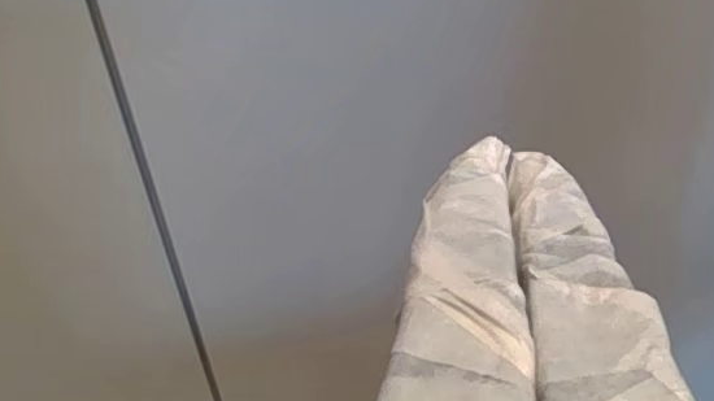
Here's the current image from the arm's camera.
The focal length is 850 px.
[request] What is the depth value of the spot at <174, 255>?
A. 32.6 centimeters
B. 46.7 centimeters
C. 22.8 centimeters
[reply] B
[request] What's the distance from my viewpoint to the spot at <138, 286>?
A. 81.5 centimeters
B. 47.2 centimeters
C. 15.9 centimeters
D. 27.4 centimeters
[reply] B
[request] Depth check: which is nearer the camera, the spot at <183, 116> or the spot at <340, 292>?
A. the spot at <183, 116>
B. the spot at <340, 292>
[reply] A
[request] Quick check: how far is the spot at <340, 292> from the spot at <68, 335>?
A. 23.0 centimeters
B. 15.5 centimeters
[reply] B
[request] How distant is the spot at <174, 255> from the spot at <183, 116>?
A. 8.9 centimeters
B. 18.5 centimeters
C. 6.2 centimeters
D. 12.8 centimeters
[reply] A
[request] Depth check: is the spot at <401, 3> in front of the spot at <68, 335> from the camera's point of view?
A. No
B. Yes
[reply] B
[request] Please compute the straight-line distance between the spot at <388, 99> and the spot at <401, 3>.
A. 10.3 centimeters
B. 5.4 centimeters
C. 37.3 centimeters
D. 19.6 centimeters
[reply] B
[request] Please tell me the depth of the spot at <388, 99> as seen from the camera.
A. 25.9 centimeters
B. 44.3 centimeters
C. 75.7 centimeters
[reply] B
